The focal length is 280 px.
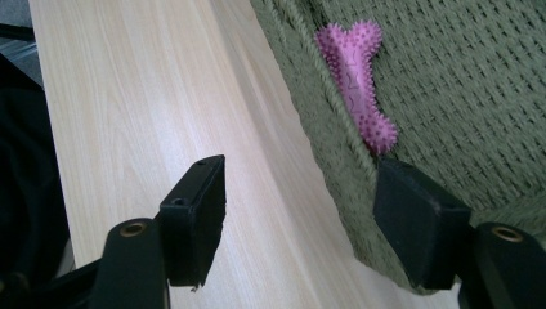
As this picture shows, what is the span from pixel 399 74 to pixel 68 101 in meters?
0.33

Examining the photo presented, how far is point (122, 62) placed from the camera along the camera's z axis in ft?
0.97

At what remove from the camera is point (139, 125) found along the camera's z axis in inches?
10.87

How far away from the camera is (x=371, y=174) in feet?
0.33

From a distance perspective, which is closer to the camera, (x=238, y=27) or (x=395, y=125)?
(x=395, y=125)

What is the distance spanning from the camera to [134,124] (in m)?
0.28

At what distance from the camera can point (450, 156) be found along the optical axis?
0.23m

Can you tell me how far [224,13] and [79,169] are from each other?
0.22 metres

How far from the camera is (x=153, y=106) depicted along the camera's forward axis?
27.9 cm

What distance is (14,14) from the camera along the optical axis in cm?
126.0

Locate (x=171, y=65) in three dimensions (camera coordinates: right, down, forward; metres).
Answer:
(-0.104, -0.092, 0.288)

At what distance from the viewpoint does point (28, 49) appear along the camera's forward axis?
3.899 ft

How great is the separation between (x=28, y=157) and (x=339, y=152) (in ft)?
1.29

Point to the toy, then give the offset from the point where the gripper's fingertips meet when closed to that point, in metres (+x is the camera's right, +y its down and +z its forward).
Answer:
(359, 80), offset (0.061, -0.065, 0.110)

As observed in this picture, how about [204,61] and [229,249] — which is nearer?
[229,249]

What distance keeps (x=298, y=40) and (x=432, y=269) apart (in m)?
0.12

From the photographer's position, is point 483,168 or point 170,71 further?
point 170,71

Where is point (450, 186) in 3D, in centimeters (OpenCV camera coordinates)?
(14.2, 2.6, 22.3)
